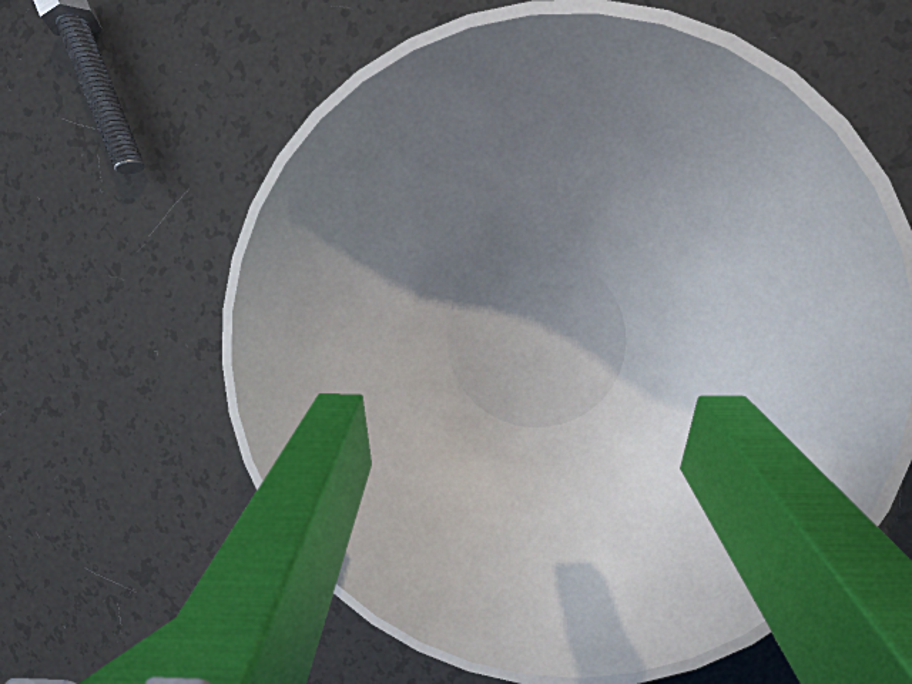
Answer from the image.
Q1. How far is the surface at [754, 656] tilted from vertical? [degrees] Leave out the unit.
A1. 0

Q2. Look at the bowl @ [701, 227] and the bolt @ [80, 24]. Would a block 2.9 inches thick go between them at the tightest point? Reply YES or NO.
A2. YES

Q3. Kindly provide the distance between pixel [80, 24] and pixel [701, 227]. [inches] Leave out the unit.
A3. 10.4

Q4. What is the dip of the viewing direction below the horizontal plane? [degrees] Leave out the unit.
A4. 77

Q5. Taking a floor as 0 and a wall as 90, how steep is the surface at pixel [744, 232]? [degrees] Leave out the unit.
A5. 61

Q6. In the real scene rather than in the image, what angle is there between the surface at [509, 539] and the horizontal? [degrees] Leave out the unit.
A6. 54

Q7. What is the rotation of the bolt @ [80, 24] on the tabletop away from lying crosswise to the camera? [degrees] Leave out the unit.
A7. 69

